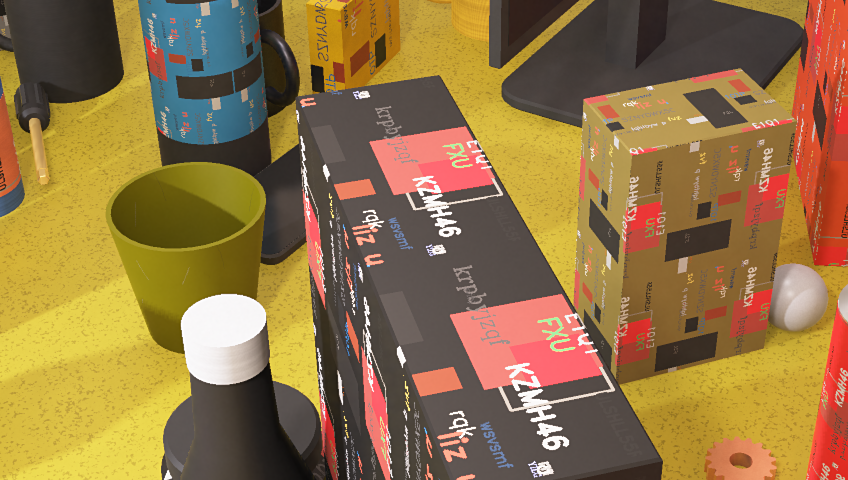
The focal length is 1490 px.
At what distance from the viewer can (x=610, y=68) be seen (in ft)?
3.676

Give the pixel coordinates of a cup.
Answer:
(187, 221)

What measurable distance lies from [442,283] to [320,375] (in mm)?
167

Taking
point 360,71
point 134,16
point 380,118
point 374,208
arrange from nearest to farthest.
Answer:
point 374,208 → point 380,118 → point 360,71 → point 134,16

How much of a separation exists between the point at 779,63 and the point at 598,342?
37.2 cm

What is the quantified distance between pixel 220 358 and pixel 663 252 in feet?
1.130

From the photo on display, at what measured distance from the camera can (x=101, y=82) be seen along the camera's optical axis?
1.118 meters

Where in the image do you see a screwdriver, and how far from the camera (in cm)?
[34,122], 106.1 cm

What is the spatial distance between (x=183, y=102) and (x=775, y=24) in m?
0.485

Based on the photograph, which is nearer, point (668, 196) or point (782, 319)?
point (668, 196)

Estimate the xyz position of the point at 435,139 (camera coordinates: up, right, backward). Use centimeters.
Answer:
(3.3, 0.4, -49.6)

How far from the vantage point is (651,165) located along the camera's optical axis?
2.493 ft

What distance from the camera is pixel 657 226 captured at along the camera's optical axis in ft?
2.574

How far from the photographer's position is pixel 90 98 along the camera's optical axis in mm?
1118

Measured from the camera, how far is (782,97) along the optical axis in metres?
1.100

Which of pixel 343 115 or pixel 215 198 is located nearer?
pixel 343 115

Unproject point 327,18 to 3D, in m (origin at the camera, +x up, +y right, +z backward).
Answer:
(0.159, -0.069, -1.068)

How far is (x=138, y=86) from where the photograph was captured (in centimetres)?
113.2

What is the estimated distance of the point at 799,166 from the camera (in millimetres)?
1004
